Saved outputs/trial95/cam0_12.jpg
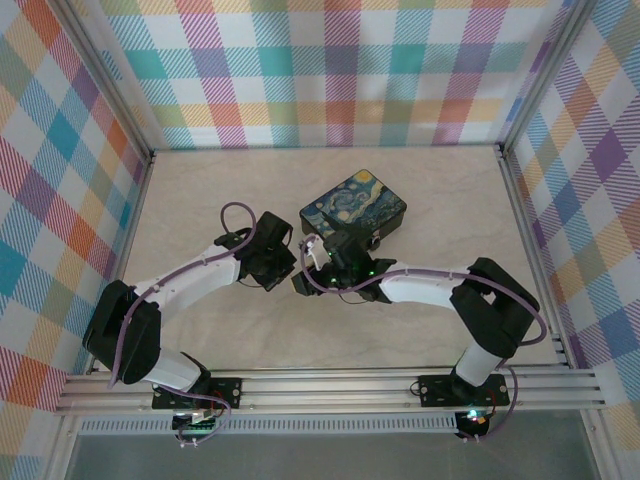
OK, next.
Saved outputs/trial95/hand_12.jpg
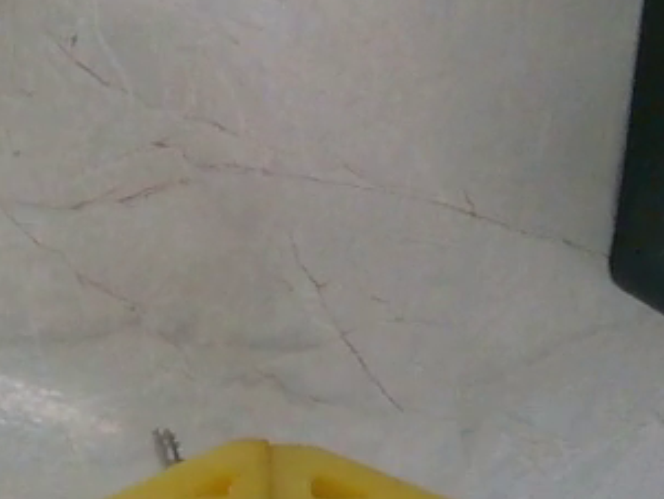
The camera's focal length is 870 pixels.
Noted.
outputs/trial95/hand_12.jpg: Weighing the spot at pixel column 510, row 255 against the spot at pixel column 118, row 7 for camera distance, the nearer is the spot at pixel column 118, row 7.
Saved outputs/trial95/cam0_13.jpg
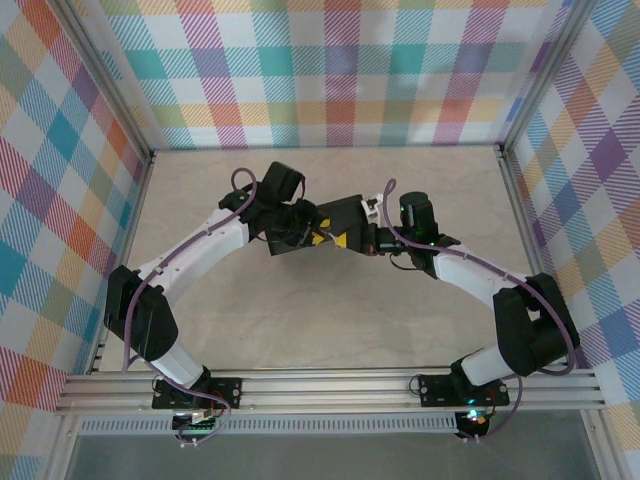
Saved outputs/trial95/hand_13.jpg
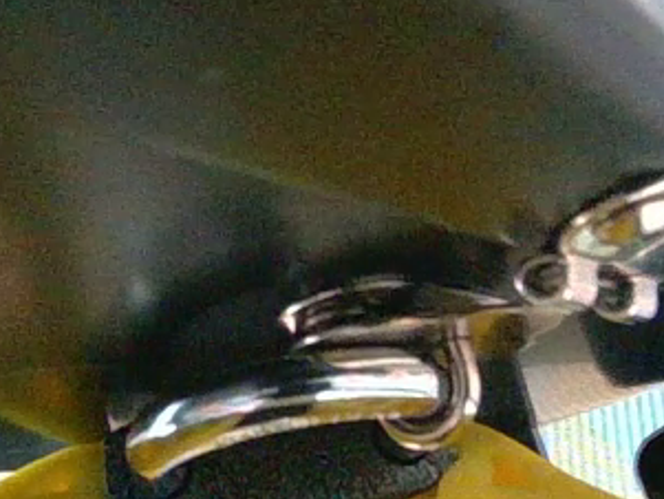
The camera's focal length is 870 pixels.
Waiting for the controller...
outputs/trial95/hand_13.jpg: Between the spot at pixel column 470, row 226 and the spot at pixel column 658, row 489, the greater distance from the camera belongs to the spot at pixel column 658, row 489.
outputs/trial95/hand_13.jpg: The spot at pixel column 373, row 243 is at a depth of 66 millimetres.
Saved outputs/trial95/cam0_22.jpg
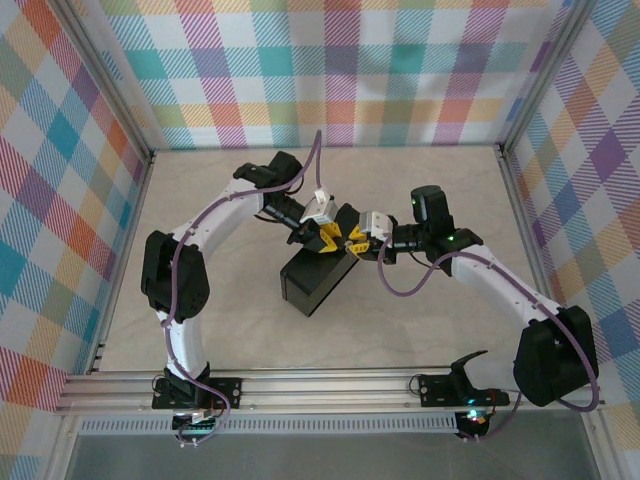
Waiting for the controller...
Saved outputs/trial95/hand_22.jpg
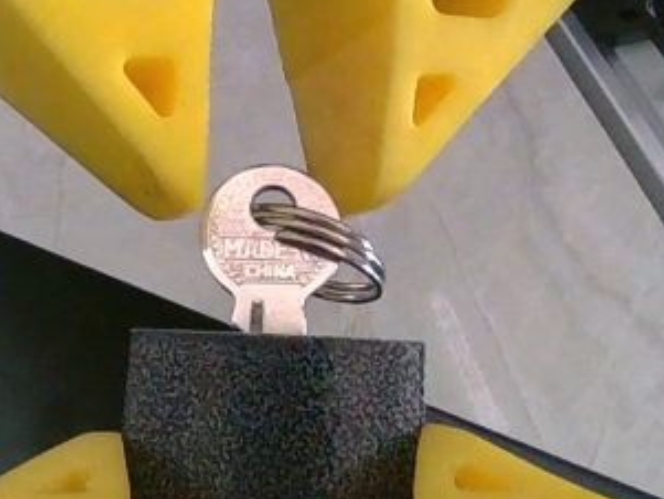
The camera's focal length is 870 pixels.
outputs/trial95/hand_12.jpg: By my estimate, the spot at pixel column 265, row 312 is 182 millimetres from the camera.
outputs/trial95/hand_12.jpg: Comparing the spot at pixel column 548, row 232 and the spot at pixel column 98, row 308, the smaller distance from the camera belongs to the spot at pixel column 98, row 308.
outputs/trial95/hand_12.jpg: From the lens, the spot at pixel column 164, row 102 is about 152 millimetres away.
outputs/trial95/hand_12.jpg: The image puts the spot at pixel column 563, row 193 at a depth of 208 millimetres.
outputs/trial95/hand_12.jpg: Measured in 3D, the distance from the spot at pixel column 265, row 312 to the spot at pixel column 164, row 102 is 52 millimetres.
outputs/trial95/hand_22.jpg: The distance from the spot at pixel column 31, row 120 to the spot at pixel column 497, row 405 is 260 millimetres.
